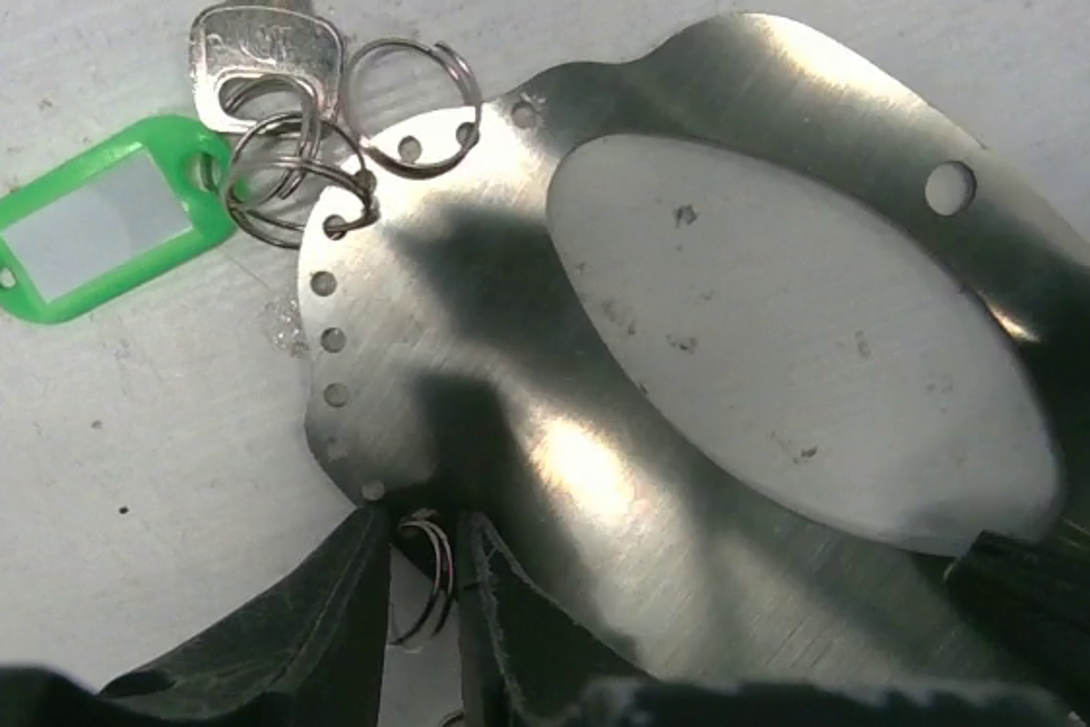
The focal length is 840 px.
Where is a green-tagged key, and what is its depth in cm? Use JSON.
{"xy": [115, 216], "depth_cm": 14.0}
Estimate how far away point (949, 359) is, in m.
0.15
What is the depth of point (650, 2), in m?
0.14
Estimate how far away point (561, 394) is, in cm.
15.0
